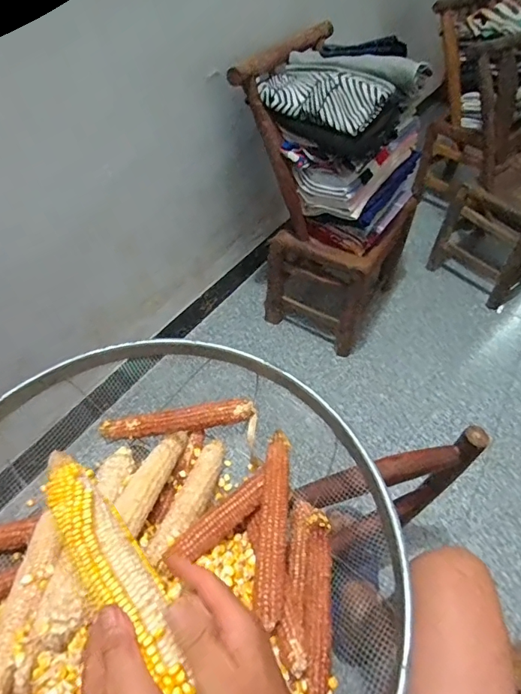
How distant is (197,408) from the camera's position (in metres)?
0.566

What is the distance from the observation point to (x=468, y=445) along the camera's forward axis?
0.614 metres

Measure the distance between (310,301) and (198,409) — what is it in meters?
0.664

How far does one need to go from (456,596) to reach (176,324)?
879 millimetres

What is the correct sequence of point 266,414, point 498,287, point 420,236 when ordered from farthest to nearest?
point 420,236, point 498,287, point 266,414

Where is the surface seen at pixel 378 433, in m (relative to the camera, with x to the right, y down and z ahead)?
(0.284, 0.209, 1.060)

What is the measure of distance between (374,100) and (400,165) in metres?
0.258

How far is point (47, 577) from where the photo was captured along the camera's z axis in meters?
0.437

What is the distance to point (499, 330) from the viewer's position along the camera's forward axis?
1309 millimetres

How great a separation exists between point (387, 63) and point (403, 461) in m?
0.748

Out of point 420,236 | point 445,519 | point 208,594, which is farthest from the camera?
point 420,236

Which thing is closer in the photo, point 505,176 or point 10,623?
point 10,623

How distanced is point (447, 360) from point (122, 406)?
873 millimetres

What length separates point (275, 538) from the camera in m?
0.458

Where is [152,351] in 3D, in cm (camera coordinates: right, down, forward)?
(-14.3, 0.6, 57.8)

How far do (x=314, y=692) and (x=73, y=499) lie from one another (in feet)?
0.918

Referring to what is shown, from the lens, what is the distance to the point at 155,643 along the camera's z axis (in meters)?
0.321

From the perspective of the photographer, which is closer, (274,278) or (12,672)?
(12,672)

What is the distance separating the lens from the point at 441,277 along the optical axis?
4.686ft

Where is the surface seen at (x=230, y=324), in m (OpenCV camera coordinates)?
(-0.085, -0.063, 1.258)

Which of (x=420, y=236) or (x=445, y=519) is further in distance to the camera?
(x=420, y=236)

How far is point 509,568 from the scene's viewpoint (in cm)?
87.8

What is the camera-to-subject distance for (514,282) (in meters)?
1.386
